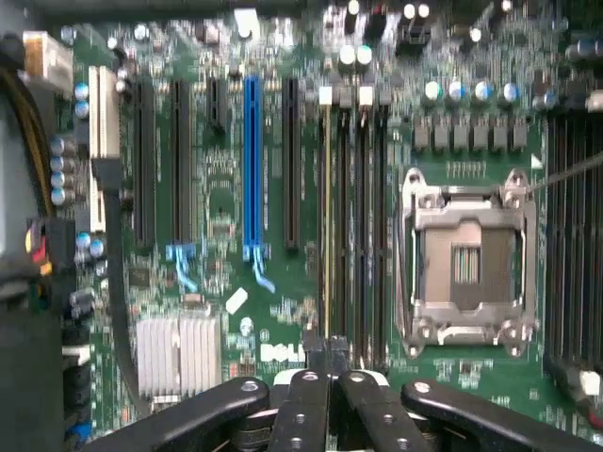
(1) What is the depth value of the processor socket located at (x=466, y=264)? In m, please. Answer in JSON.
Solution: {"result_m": 0.200}
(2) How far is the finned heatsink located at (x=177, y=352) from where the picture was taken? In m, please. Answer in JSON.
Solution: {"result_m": 0.203}
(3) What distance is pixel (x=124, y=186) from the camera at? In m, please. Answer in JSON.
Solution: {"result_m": 0.207}
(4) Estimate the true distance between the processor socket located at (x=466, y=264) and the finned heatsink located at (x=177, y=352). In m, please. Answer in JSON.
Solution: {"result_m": 0.165}
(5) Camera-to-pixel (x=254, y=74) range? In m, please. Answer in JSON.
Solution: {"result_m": 0.205}
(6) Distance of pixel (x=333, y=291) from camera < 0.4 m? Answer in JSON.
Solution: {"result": true}
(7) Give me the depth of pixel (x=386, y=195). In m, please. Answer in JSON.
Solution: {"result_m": 0.202}
